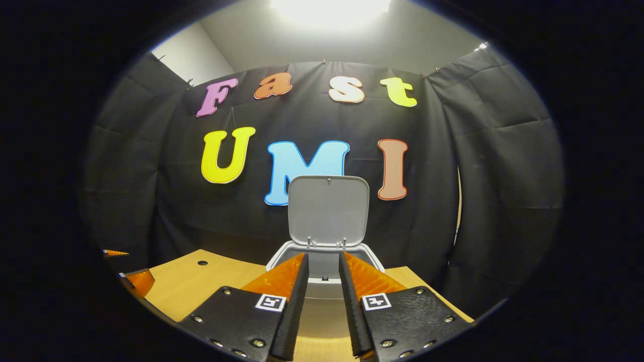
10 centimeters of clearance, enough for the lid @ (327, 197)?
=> No.
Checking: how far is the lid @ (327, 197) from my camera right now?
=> About 37.3 centimeters from the camera.
